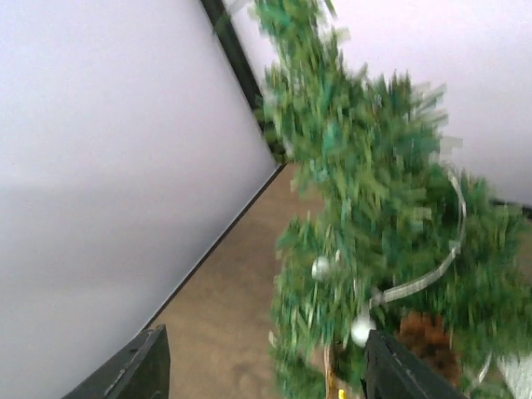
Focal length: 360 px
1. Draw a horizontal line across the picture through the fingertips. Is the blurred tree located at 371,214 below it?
Nope.
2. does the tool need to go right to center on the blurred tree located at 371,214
yep
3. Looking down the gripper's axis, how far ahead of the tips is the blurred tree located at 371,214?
Looks like 74 mm.
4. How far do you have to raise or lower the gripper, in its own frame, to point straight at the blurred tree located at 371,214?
That's 8 mm up, gripper frame.
